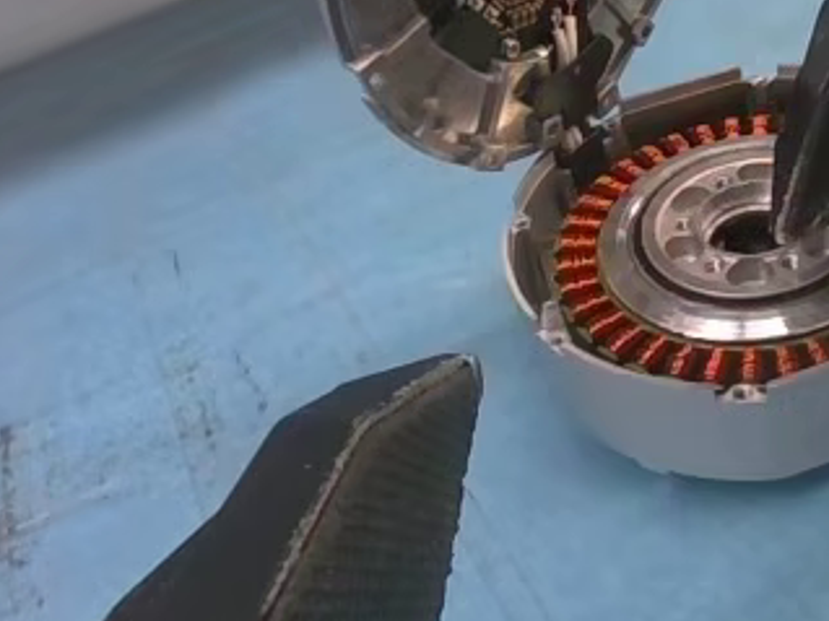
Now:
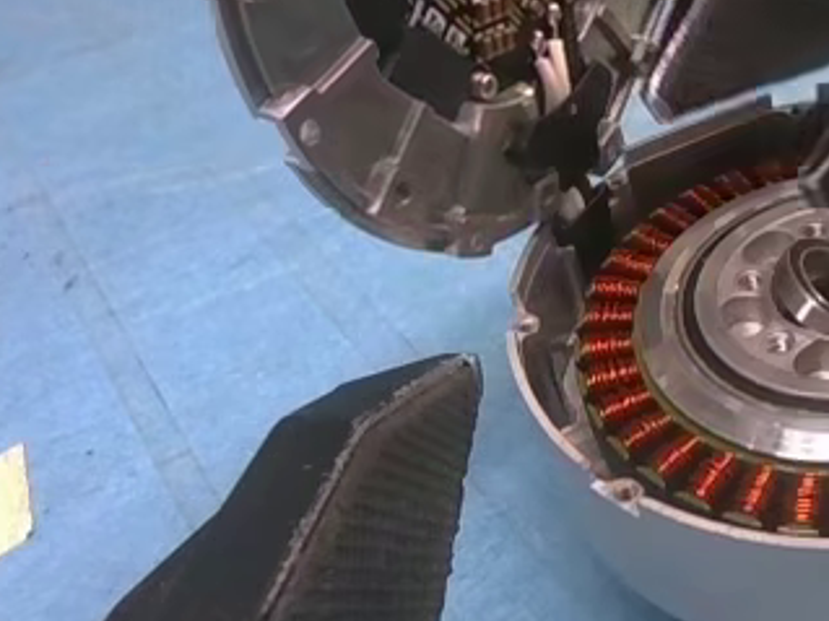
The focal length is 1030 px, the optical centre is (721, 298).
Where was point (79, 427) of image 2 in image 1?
hidden
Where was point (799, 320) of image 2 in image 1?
moved
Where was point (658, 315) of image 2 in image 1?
moved
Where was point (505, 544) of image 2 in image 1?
out of view
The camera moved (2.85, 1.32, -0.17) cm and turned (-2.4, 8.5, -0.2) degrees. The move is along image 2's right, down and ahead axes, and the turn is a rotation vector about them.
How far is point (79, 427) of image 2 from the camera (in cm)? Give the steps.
Same point in image 1: hidden, so can't triangulate
Depth by eye ≈ 19.1 cm
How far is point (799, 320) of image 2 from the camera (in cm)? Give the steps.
Same point in image 1: it moved, so can't triangulate
Depth by eye ≈ 13.8 cm
